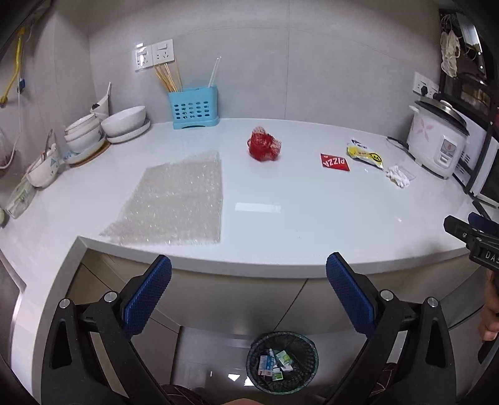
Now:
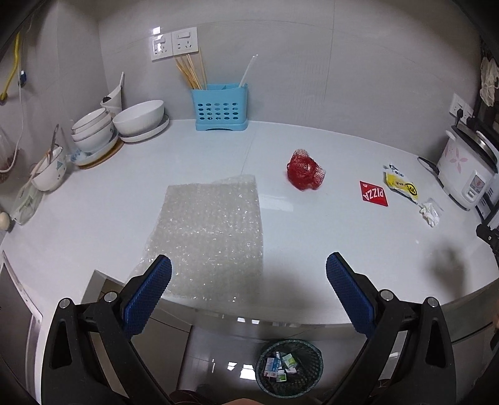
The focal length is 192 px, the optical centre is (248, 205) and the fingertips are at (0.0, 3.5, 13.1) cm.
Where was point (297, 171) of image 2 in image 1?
[255, 145]
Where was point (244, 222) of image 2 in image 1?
[207, 188]
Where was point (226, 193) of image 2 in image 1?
[194, 167]
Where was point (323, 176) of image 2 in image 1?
[280, 147]
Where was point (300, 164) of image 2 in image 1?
[257, 137]
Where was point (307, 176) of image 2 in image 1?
[264, 147]
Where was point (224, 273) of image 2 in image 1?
[185, 226]
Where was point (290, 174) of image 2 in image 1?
[251, 149]
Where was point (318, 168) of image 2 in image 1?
[274, 141]
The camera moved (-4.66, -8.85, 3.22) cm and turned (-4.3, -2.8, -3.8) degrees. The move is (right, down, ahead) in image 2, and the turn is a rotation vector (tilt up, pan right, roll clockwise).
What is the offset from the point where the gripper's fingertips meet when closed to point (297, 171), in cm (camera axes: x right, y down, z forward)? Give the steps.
In image 1: (255, 145)
Lens distortion: small
With the camera's turn undone = (255, 145) rotated by (4.3, 2.8, 3.8) degrees = (269, 129)
Shift in y = 129 - 171 = -42 px
Pixels from centre = 129 - 205 = -76 px
Depth = (focal length · move down - pixels from centre · move ahead) / shift = (192 · (-8.85) - (-76) · 3.22) / (-42) = (-1699.2 - (-244.72)) / (-42) = -1454.48 / (-42) = 34.6 cm
Right of the camera ≈ 9.1 cm
Down from the camera ≈ -6.2 cm
Offset = (right, down, depth) - fingertips = (9.1, -6.2, 34.6) - (0.0, 3.5, 13.1) = (9.1, -9.7, 21.5) cm
Between the fingers? no
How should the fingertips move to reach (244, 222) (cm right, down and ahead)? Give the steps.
In image 1: (207, 188)
Lens distortion: small
With the camera's turn undone = (207, 188) rotated by (4.3, 2.8, 3.8) degrees = (218, 171)
Shift in y = 171 - 222 = -51 px
Pixels from centre = 171 - 205 = -34 px
Depth = (focal length · move down - pixels from centre · move ahead) / shift = (192 · (-8.85) - (-34) · 3.22) / (-51) = (-1699.2 - (-109.48)) / (-51) = -1589.72 / (-51) = 31.2 cm
Right of the camera = (x - centre x) · depth / focal length = (244 - 248) · 31.2 / 192 = -0.7 cm
Down from the camera = (y - centre y) · depth / focal length = (222 - 205) · 31.2 / 192 = 2.8 cm
Offset = (right, down, depth) - fingertips = (-0.7, 2.8, 31.2) - (0.0, 3.5, 13.1) = (-0.7, -0.7, 18.1) cm
Between the fingers? no
